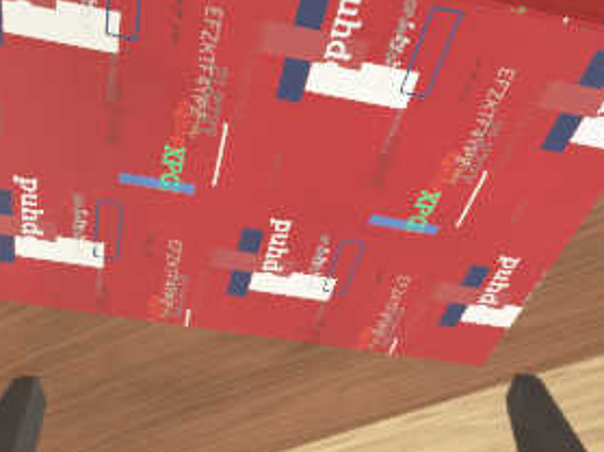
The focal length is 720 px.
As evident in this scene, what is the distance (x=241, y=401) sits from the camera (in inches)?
14.84

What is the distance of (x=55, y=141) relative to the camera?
23.7 centimetres

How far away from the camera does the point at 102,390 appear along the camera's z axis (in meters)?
0.367

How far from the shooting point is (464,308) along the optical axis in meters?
0.298

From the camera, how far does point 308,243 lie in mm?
271

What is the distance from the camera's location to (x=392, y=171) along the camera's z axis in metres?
0.251

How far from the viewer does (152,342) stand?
1.126ft
